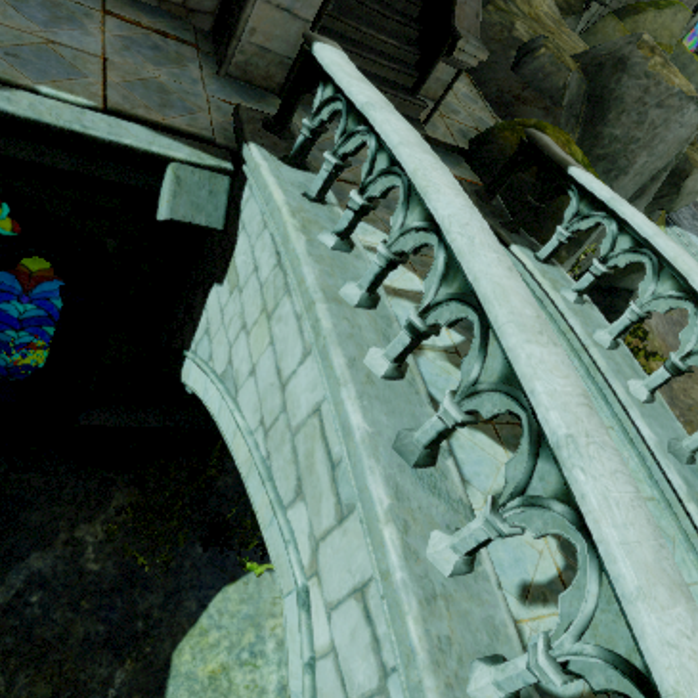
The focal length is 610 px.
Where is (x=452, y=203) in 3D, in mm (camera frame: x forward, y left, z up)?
(3765, -658, 924)

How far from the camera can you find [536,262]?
7.01 meters

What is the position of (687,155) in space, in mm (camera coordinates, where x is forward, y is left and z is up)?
(13850, -8090, 4629)

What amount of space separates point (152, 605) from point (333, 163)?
7.27 m

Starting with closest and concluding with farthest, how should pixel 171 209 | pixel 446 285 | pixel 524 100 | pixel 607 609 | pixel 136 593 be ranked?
pixel 607 609 < pixel 446 285 < pixel 171 209 < pixel 136 593 < pixel 524 100

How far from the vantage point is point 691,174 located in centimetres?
1377

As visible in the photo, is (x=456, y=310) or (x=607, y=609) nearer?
(x=607, y=609)

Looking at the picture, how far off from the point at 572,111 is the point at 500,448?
9120 mm

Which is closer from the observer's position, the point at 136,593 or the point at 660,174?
the point at 136,593

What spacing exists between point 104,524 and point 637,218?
8270 millimetres

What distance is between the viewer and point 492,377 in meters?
3.38

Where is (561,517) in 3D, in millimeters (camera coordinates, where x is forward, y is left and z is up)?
(2906, -1015, -789)

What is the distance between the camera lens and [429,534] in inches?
142

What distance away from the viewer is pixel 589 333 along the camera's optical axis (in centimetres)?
626

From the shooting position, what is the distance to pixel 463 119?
32.5ft

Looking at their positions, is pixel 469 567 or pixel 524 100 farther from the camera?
pixel 524 100

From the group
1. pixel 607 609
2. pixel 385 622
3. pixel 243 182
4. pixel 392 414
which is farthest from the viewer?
pixel 243 182

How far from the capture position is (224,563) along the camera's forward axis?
10.2 m

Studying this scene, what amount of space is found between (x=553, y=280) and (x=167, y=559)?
6.82m

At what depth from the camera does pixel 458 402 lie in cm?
357

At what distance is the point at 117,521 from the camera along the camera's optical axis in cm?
948

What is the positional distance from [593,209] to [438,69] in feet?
10.9

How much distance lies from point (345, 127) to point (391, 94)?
3675 mm
